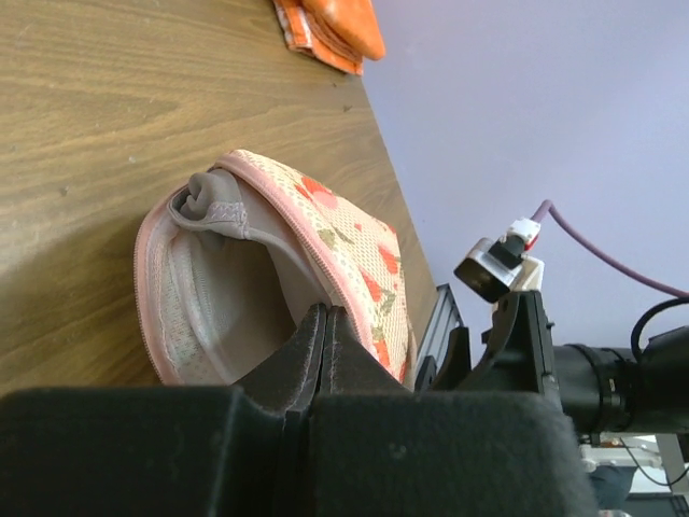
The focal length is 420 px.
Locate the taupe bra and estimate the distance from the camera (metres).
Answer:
(212,208), 0.139 metres

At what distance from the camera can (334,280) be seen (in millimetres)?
131

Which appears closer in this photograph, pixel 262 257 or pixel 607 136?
pixel 262 257

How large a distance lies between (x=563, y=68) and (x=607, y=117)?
0.091 metres

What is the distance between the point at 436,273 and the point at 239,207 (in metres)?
0.620

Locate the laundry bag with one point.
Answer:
(355,259)

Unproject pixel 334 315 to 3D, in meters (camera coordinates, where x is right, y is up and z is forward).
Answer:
(-0.004, -0.016, 0.133)

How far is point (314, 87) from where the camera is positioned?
0.469 meters

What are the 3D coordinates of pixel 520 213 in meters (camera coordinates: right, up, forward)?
(0.269, 0.078, 0.653)

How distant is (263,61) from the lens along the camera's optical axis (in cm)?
37.8

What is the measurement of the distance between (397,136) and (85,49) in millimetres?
508

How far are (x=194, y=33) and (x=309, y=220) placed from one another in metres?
0.242

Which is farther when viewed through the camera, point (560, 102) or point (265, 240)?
point (560, 102)

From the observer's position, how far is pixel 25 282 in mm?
162

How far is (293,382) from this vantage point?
0.267 feet

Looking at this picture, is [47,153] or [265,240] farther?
[47,153]

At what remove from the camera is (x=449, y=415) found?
0.033 metres

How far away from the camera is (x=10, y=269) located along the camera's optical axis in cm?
15.9

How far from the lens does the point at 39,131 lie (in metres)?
0.183
